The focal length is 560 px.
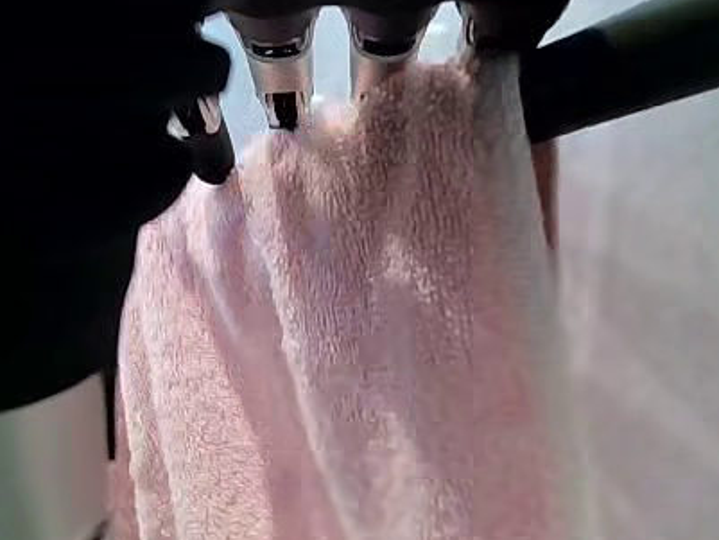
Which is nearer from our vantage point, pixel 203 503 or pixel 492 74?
pixel 492 74

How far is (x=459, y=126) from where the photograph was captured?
0.361 ft

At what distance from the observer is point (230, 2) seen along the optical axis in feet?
0.214

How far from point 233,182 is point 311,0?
6.8 centimetres

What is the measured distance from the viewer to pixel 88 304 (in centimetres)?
6.4

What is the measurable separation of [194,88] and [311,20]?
0.177ft

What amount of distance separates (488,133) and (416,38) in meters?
0.023

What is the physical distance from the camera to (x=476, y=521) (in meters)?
0.119

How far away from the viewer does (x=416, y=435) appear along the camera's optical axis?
119mm

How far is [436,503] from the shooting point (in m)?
0.119

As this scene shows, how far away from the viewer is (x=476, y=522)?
0.119 meters

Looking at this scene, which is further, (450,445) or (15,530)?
(450,445)

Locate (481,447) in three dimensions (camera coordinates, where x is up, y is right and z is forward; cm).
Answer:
(-3.7, 2.5, 11.7)

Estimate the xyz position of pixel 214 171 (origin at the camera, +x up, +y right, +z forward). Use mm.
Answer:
(25, -36, 141)

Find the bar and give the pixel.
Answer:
(718, 18)

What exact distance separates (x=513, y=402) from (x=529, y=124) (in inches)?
2.18

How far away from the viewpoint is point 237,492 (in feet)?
0.481

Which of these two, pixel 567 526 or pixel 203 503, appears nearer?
pixel 567 526

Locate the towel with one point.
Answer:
(359, 422)
